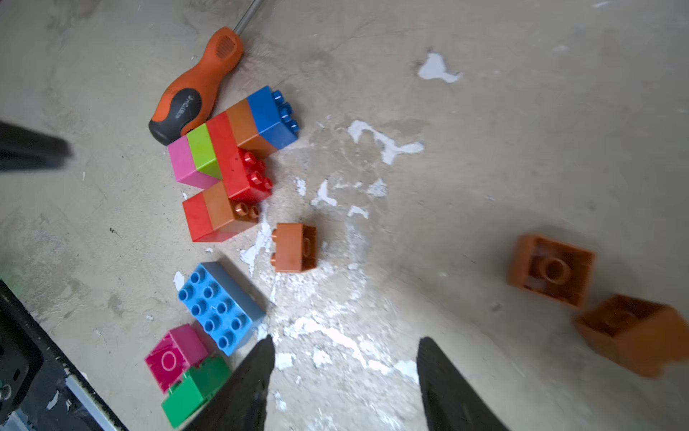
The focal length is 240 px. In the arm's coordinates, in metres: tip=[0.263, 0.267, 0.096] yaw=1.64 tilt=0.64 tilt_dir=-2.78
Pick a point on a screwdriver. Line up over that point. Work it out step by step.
Screwdriver: at (187, 101)
Spot straight below the gripper: (368, 306)
Gap right in the picture: about -0.147 m
Gap up in the picture: about 0.153 m
Picture right, in the arm's axes = (cos(yaw), sin(yaw)) = (cos(1.64), sin(1.64)) = (-0.069, 0.998)
Picture up, in the arm's axes = (-sin(yaw), cos(yaw)) = (-0.998, -0.069)
Move = gap right * picture right + gap up * picture up = -0.147 * (-0.069, 0.998) + 0.153 * (-0.998, -0.069) = (-0.143, -0.157) m
Target = tip + move = (0.263, 0.267) + (-0.143, -0.157) = (0.120, 0.110) m
Distance to move = sqrt((-0.143)^2 + (-0.157)^2) = 0.212 m
Lined up already (within 0.02 m)? 0.212 >= 0.02, so no
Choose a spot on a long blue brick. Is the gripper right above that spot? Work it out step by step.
Long blue brick: at (228, 315)
Spot straight below the gripper: (368, 306)
Gap right in the picture: about -0.105 m
Gap up in the picture: about -0.008 m
Picture right, in the arm's axes = (cos(yaw), sin(yaw)) = (cos(1.64), sin(1.64)) = (-0.069, 0.998)
Picture up, in the arm's axes = (-sin(yaw), cos(yaw)) = (-0.998, -0.069)
Move = gap right * picture right + gap up * picture up = -0.105 * (-0.069, 0.998) + (-0.008) * (-0.998, -0.069) = (0.015, -0.104) m
Target = tip + move = (0.263, 0.267) + (0.015, -0.104) = (0.278, 0.163) m
Distance to move = sqrt(0.015^2 + (-0.104)^2) = 0.105 m
Lined up (within 0.02 m)? 0.105 >= 0.02, so no
